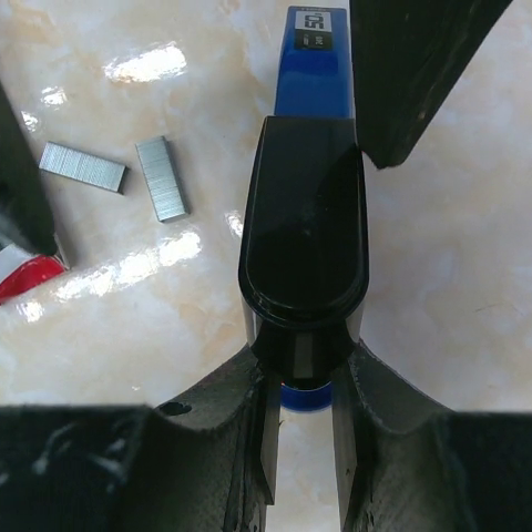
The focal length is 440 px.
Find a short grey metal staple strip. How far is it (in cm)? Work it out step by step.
Location: (65, 161)
Edge pixels: (42, 154), (121, 179)
Size in the image = sqrt((121 - 42)^2 + (179 - 154)^2) = 83 px
Physical size ≈ 3.5 cm
Distance = focal length * physical size / size in the image = 440 * 3.5 / 83 = 18.6 cm
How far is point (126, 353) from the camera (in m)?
0.190
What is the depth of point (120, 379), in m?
0.190
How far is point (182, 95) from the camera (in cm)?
19.5
